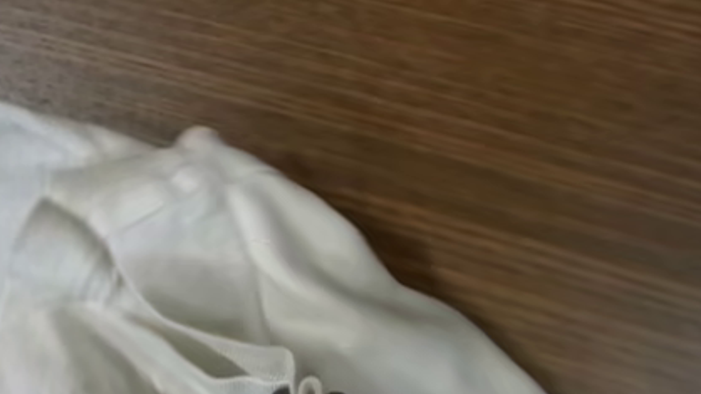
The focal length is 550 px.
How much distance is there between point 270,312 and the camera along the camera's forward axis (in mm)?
128

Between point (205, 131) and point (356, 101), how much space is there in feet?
0.126

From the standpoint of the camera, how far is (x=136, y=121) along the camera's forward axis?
135mm

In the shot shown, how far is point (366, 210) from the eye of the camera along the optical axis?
0.439 ft

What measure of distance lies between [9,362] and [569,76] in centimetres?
15.5

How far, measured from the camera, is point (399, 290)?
129 millimetres

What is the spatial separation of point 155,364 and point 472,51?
4.28 inches

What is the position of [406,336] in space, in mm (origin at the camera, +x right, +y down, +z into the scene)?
(13, 32, 125)

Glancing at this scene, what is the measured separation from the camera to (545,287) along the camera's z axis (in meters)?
0.132

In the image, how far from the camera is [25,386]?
12.6cm

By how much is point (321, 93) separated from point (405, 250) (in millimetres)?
44

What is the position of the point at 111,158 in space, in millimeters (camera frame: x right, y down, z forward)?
(-60, -10, 132)

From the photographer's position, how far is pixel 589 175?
0.135 meters

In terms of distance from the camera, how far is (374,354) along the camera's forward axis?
0.409ft

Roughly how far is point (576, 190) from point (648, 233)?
20 millimetres

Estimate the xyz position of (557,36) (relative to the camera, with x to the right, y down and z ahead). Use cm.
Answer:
(5.1, -3.9, 13.8)

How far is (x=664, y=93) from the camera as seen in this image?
0.137 m

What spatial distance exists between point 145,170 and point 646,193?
0.398 feet
